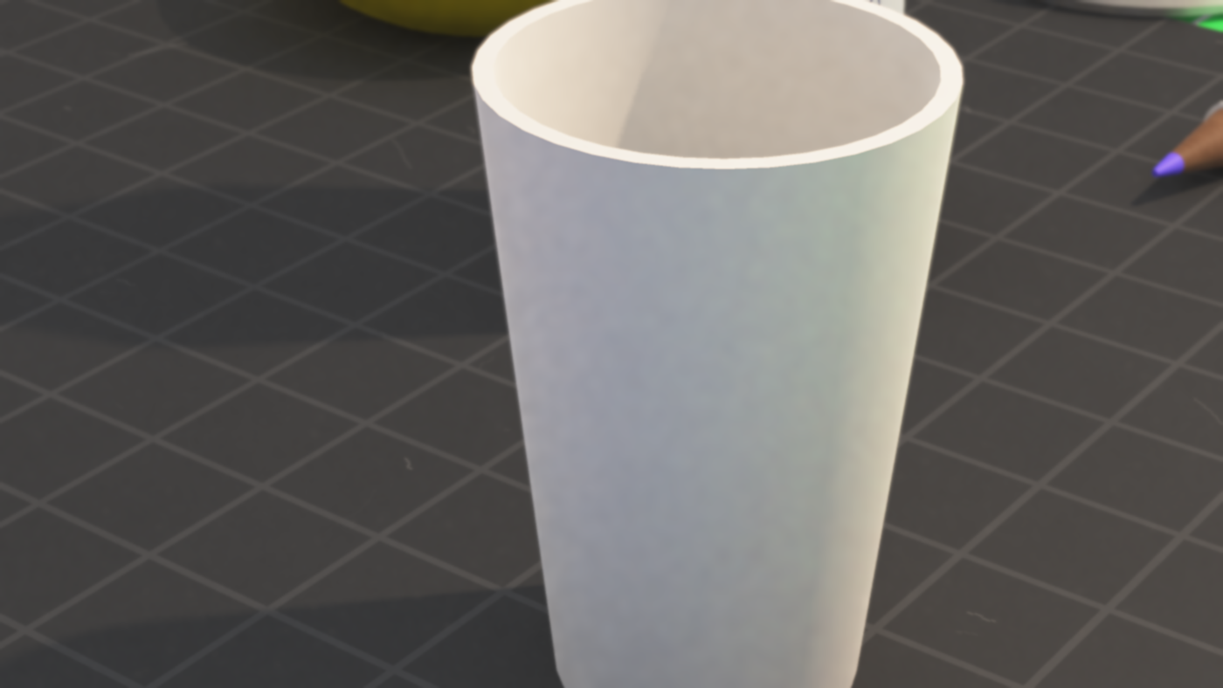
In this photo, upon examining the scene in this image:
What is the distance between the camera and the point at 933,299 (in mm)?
529

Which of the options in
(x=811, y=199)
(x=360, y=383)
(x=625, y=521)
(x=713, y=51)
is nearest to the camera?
(x=811, y=199)

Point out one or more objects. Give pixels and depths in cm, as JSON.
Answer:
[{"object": "cup", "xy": [713, 318], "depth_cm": 35.1}]

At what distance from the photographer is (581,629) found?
39.5 centimetres

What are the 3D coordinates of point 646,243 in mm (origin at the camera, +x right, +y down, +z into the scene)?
(5, -14, 346)

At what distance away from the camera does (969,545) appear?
447 millimetres

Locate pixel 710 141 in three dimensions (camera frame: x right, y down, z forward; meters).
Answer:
(0.016, -0.032, 0.407)

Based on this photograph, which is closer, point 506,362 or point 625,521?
point 625,521

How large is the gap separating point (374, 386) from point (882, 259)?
0.166 metres

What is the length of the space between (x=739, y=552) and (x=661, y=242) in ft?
0.180

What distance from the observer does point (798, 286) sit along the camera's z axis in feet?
1.149

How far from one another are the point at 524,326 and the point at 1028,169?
0.794ft

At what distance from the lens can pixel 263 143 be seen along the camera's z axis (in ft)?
1.966

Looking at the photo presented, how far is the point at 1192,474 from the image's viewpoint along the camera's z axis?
468 millimetres

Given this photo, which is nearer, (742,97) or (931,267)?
(742,97)

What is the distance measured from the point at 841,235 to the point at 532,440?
65 millimetres

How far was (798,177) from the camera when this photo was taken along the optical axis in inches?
13.39

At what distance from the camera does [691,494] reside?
369mm
